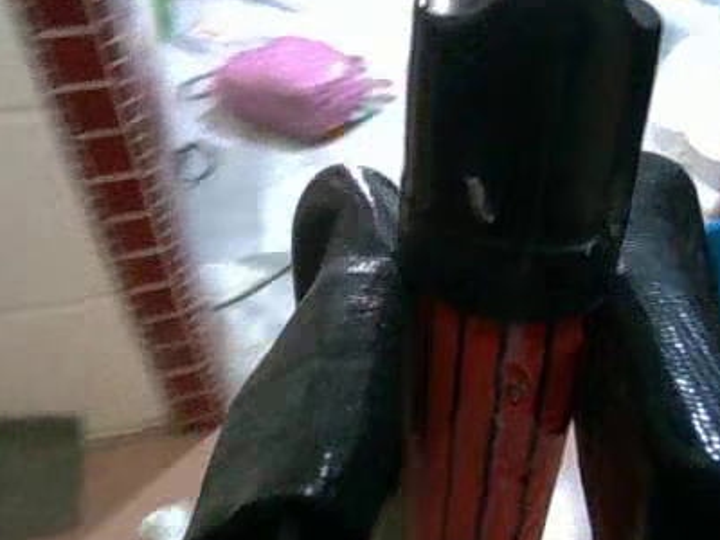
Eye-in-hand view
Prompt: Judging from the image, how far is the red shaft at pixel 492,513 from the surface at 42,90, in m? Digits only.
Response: 0.648

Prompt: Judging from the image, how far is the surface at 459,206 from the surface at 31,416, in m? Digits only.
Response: 0.980

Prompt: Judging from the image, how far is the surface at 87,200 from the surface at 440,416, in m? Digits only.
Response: 0.707

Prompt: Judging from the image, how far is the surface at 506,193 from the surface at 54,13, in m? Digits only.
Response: 0.626

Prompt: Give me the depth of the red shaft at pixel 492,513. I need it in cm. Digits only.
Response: 9.6

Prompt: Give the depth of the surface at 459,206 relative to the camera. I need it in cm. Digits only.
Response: 6.7

